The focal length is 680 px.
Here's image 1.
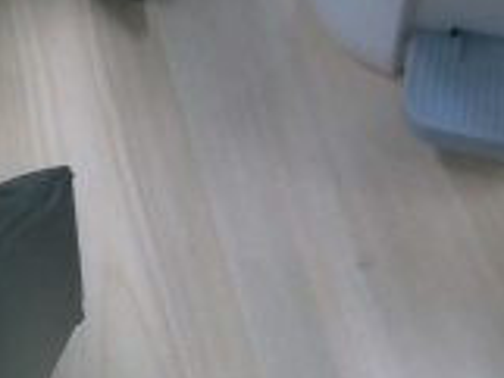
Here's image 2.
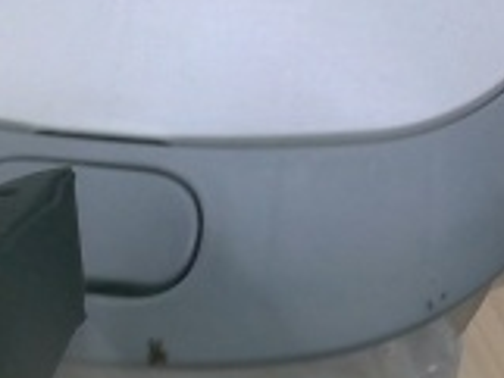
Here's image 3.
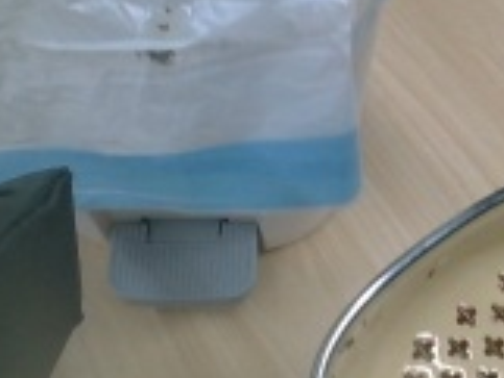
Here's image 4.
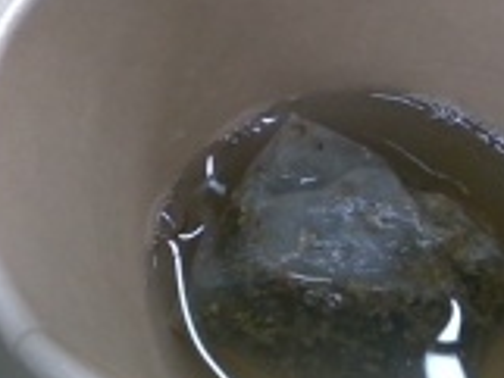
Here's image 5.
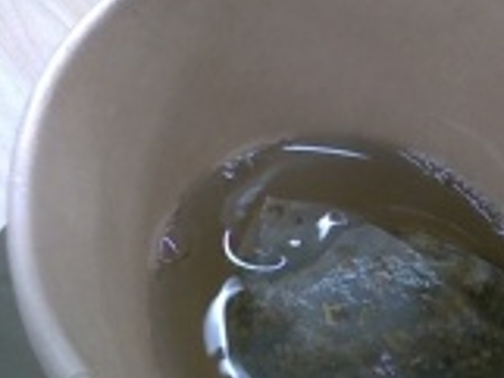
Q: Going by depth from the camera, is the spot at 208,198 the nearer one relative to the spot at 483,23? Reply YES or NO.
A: NO
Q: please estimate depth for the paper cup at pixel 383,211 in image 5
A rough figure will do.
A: The paper cup at pixel 383,211 in image 5 sits 5 inches from the camera.
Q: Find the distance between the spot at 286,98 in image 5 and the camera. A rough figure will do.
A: Judging by eye, the spot at 286,98 in image 5 is 5 inches from the camera.
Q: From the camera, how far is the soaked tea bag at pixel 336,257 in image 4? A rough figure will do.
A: Judging by eye, the soaked tea bag at pixel 336,257 in image 4 is 4 inches from the camera.
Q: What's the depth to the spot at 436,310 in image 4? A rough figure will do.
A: The spot at 436,310 in image 4 is at a depth of 4 inches.
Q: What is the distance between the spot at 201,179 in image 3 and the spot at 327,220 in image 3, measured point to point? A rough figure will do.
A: The 3D distance between the spot at 201,179 in image 3 and the spot at 327,220 in image 3 comes to 7 inches.
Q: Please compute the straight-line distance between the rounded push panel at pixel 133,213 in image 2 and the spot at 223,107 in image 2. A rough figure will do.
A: The straight-line distance between the rounded push panel at pixel 133,213 in image 2 and the spot at 223,107 in image 2 is 1 inch.
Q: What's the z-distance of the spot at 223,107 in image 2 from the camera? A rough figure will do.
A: The estimated depth of the spot at 223,107 in image 2 from the camera is 5 inches.
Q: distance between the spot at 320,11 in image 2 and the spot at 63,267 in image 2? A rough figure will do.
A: The segment joining the spot at 320,11 in image 2 and the spot at 63,267 in image 2 has a length of 3 inches.
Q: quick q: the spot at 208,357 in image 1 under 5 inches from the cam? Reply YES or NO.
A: NO
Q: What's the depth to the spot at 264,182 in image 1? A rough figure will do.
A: Relative to the camera, the spot at 264,182 in image 1 sits at a depth of 9 inches.
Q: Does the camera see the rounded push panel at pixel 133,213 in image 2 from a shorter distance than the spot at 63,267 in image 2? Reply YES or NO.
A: NO
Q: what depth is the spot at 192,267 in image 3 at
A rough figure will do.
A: Looking through the camera, the spot at 192,267 in image 3 is about 12 inches away.
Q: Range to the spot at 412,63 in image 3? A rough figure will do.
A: The camera sees the spot at 412,63 in image 3 at a depth of 16 inches.
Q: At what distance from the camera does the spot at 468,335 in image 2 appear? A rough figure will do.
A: Looking through the camera, the spot at 468,335 in image 2 is about 14 inches away.
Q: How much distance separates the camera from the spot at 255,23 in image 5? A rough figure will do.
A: The distance from the camera to the spot at 255,23 in image 5 comes out to 4 inches.
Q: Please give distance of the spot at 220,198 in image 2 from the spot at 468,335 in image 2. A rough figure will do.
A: The spot at 220,198 in image 2 and the spot at 468,335 in image 2 sit about 11 inches from each other.
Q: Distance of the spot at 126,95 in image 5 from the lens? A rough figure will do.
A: Measured from the camera, the spot at 126,95 in image 5 is 4 inches away.
